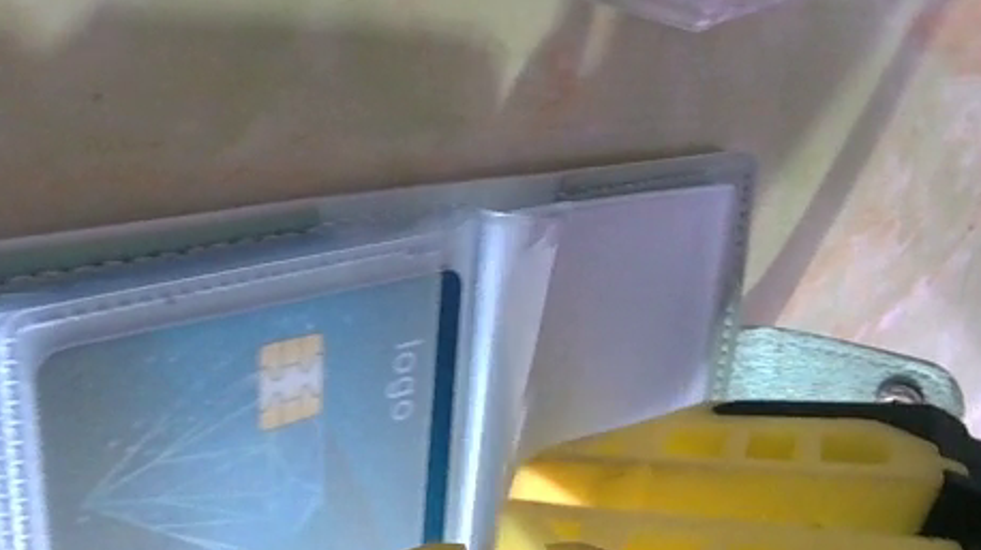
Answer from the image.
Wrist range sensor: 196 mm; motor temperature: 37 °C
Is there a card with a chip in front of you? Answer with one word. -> Yes
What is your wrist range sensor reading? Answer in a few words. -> 196 mm
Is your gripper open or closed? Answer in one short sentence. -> I can't tell for sure, because only part of the gripper is in view.
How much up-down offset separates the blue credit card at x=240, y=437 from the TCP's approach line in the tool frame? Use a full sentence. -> In the tool frame, the blue credit card at x=240, y=437's up/down displacement from the approach line is 0.008 m up.
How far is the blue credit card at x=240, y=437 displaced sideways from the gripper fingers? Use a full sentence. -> I need to move sideways to line up with the blue credit card at x=240, y=437, and the move is 0.031 m to the left.
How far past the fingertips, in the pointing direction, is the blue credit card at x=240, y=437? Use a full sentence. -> Projected onto the approach axis, the distance from the fingertips to the blue credit card at x=240, y=437 comes to 0.006 m.
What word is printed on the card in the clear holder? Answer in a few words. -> The word "logo".
